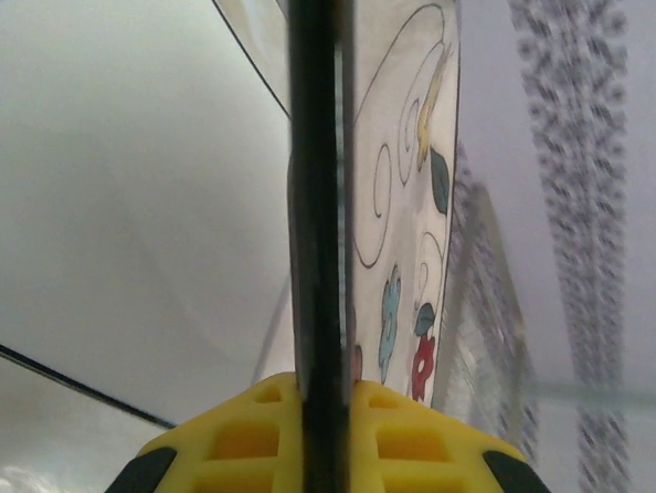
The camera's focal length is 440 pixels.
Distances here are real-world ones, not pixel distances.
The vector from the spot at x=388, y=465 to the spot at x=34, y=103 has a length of 0.217 meters.
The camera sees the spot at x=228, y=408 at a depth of 0.077 meters.
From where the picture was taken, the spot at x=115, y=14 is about 0.230 meters away.
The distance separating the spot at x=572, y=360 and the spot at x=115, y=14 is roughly 0.778 meters.
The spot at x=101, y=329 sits 0.216 meters from the camera.
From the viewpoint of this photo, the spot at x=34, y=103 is 0.195 meters away.
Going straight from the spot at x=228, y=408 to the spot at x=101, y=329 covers 0.170 meters.
